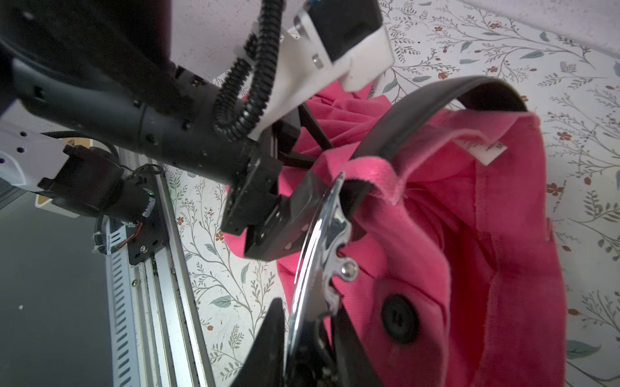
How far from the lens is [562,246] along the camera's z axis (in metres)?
0.242

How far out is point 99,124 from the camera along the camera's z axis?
122 millimetres

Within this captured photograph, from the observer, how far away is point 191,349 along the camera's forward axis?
0.296 metres

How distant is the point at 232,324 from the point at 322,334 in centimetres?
27.6

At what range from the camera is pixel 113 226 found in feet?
1.410

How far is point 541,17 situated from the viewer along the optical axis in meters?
0.385

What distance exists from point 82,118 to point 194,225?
287 millimetres

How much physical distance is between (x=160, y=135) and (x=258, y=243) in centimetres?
8.4

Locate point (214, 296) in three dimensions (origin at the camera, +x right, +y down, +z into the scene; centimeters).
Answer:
(-13.6, 14.7, 31.8)

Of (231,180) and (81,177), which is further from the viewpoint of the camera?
(81,177)

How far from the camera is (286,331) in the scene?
10.09 inches

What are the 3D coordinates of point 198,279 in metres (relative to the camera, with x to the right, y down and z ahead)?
(-0.169, 0.130, 0.336)

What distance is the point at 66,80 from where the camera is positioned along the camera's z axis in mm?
109

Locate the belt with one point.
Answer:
(436, 97)

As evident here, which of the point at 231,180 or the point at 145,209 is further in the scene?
the point at 145,209

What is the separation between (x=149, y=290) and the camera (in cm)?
34.7

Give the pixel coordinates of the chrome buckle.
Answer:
(322,241)

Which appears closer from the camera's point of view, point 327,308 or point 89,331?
point 327,308

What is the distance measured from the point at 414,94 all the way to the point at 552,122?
0.359 meters
